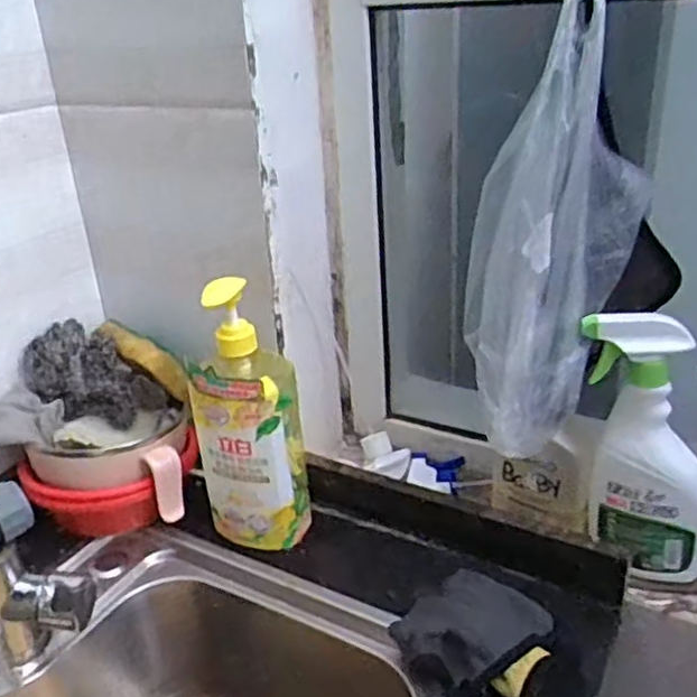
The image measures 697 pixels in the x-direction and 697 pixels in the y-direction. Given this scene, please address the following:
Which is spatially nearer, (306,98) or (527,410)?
(527,410)

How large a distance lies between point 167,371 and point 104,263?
0.537 ft

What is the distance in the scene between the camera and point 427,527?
0.719 meters

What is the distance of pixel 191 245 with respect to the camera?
74.2cm

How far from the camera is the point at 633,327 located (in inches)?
23.97

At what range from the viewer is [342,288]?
0.798 meters

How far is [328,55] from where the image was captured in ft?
2.249

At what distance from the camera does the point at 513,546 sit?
2.159ft

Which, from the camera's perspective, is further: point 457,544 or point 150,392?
point 150,392

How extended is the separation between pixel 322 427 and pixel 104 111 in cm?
40.9

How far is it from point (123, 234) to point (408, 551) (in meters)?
0.448

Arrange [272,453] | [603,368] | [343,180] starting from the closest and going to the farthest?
1. [603,368]
2. [272,453]
3. [343,180]

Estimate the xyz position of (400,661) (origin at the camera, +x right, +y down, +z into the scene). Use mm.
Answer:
(43, 257, 600)

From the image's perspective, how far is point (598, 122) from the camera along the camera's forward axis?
55.1cm

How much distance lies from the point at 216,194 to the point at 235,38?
0.473 feet

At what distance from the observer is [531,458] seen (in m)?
0.651

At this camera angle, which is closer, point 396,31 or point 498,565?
point 498,565

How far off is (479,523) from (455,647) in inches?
5.35

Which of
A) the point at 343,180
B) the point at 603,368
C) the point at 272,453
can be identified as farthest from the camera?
the point at 343,180

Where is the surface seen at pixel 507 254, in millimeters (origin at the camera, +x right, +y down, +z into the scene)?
(130, -77, 599)

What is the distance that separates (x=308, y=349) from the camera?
2.599ft

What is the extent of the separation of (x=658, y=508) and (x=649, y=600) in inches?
3.60

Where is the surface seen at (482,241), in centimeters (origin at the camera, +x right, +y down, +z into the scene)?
(11.4, -9.1, 62.2)
